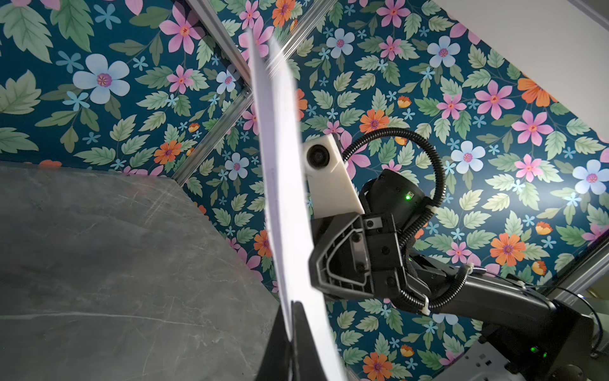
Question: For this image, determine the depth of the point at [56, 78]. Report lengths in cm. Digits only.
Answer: 33.4

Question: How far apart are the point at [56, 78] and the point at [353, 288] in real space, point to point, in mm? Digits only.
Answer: 513

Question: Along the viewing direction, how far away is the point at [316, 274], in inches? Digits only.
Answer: 5.3

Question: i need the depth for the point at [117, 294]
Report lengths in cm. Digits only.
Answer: 32.4

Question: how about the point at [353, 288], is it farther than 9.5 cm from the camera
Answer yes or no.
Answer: Yes

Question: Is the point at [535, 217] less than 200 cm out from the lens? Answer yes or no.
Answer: Yes

